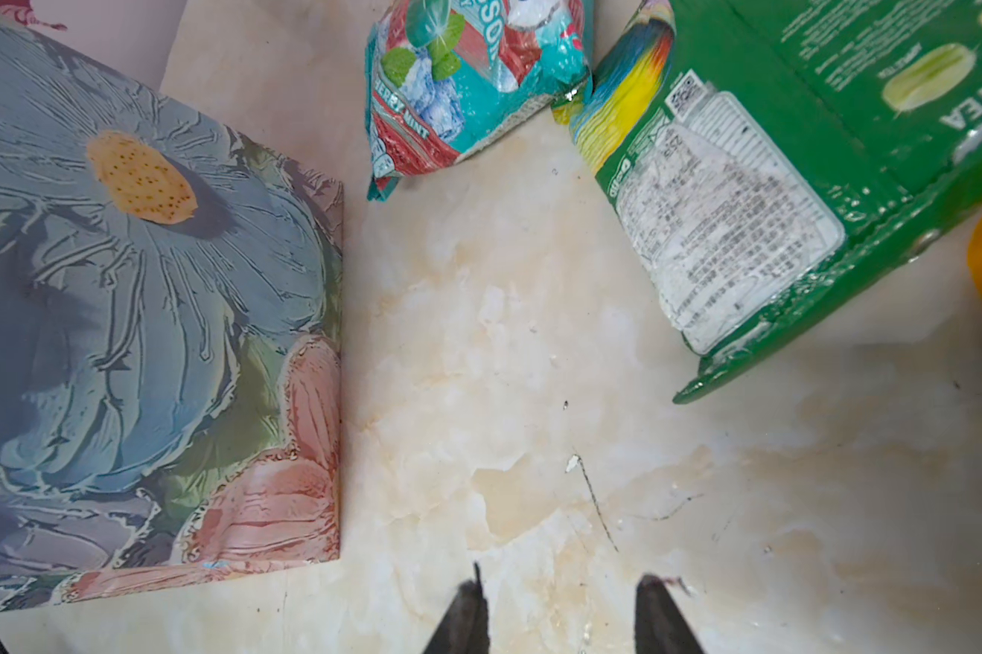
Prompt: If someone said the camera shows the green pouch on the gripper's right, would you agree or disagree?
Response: agree

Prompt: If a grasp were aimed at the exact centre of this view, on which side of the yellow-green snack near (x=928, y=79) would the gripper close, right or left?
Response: left

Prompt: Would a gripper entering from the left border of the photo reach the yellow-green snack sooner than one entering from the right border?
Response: no

